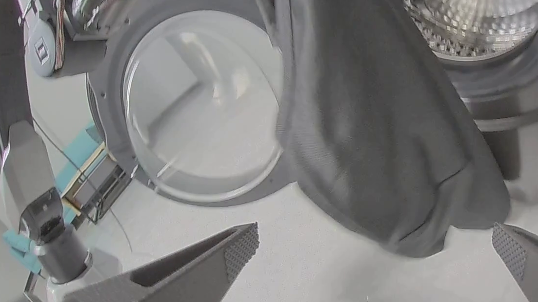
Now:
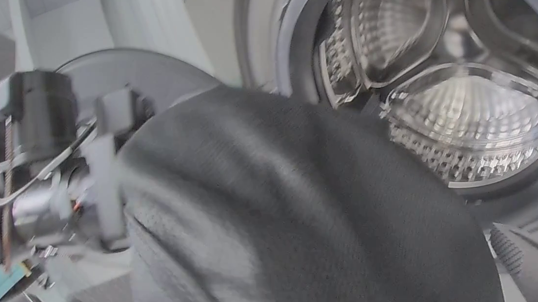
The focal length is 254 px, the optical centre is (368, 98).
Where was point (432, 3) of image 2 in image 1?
out of view
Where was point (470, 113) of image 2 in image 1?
[485, 9]
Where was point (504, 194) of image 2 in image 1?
[501, 63]
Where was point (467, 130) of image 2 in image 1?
[481, 25]
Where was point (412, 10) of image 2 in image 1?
out of view
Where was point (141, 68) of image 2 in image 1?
out of view
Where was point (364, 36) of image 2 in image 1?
out of view
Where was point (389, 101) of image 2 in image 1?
out of view
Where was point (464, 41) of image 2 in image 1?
out of view
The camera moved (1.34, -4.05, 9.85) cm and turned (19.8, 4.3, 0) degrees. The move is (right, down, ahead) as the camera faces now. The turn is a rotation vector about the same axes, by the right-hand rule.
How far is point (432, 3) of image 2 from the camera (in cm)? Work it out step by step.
In image 1: out of view, so can't triangulate
Depth ≈ 43.7 cm
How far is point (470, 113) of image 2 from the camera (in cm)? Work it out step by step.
In image 1: (485, 9)
Lens distortion: too large to triangulate
Depth ≈ 50.0 cm
